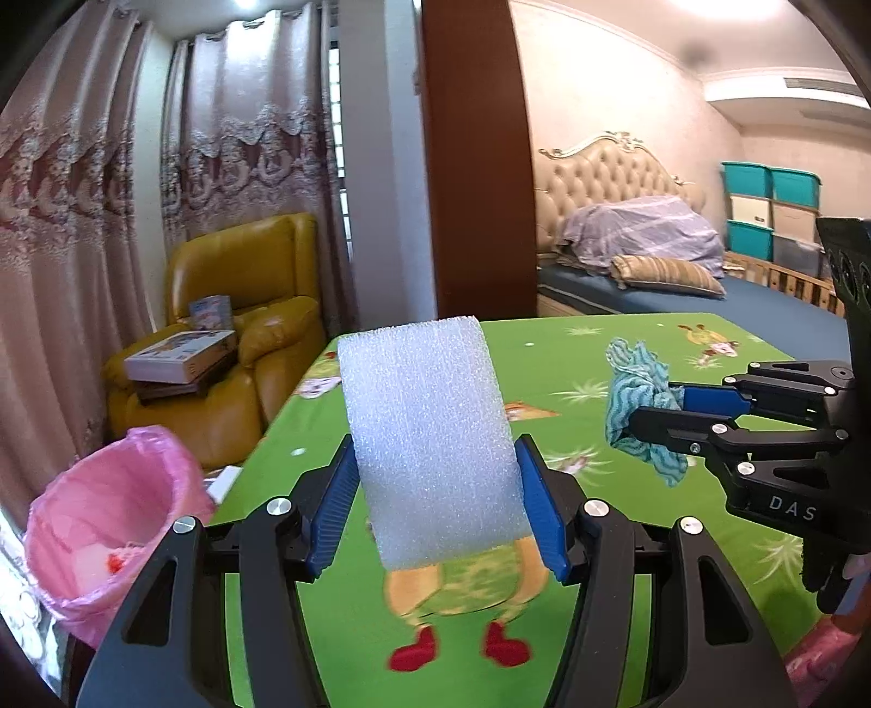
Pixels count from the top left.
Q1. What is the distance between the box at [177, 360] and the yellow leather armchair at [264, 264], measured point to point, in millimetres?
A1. 690

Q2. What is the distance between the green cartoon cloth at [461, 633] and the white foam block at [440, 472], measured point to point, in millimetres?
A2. 118

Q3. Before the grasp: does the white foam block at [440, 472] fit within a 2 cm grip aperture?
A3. no

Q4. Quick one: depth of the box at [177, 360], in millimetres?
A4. 795

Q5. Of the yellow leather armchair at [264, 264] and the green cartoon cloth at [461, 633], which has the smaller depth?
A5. green cartoon cloth

